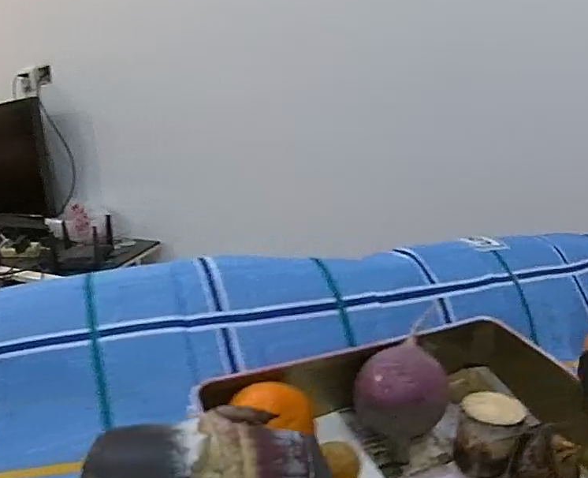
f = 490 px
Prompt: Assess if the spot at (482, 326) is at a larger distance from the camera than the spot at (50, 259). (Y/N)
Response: N

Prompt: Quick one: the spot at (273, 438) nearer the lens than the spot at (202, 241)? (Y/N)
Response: Y

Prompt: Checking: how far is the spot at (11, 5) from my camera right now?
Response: About 1.49 meters.

